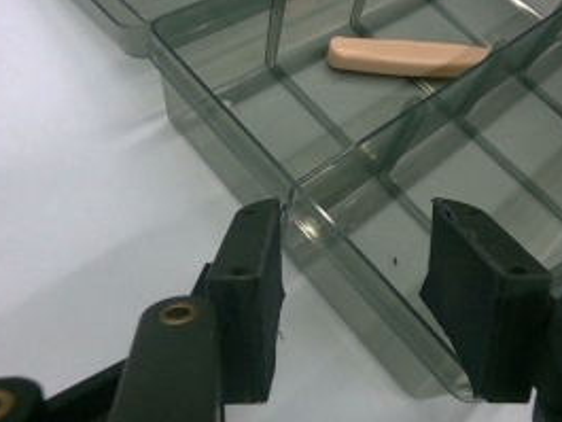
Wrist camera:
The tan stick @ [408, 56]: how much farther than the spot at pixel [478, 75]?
0.031 m
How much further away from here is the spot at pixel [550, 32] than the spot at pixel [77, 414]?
0.119 m
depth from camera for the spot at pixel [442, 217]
0.091 m
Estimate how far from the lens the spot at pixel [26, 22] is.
0.181 m
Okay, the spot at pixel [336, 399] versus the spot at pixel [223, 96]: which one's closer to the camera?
the spot at pixel [336, 399]
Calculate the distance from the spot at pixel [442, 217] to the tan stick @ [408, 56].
0.115 m
